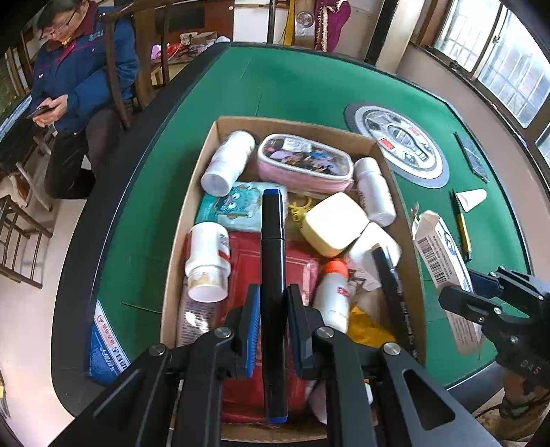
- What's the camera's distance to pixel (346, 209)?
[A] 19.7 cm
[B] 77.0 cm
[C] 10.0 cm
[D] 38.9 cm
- A
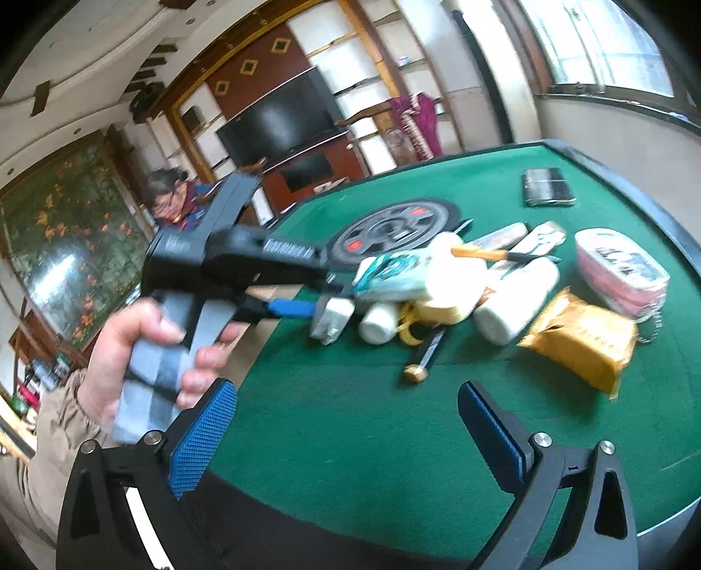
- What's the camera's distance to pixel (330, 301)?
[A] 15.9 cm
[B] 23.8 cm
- B
